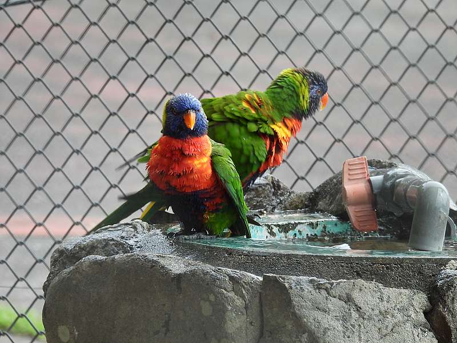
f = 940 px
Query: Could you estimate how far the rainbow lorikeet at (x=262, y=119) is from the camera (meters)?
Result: 1.072 m
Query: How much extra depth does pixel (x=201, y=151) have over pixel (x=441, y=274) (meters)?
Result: 0.123 m
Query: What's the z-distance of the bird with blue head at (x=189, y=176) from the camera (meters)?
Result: 0.892 m
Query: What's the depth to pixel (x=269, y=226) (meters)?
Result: 0.991 m
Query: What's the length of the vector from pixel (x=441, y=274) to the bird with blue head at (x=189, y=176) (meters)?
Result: 0.256 m
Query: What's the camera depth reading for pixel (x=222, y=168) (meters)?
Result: 0.902 m
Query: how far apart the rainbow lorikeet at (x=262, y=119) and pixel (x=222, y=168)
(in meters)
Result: 0.185 m
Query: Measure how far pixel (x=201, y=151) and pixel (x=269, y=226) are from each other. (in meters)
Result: 0.140 m
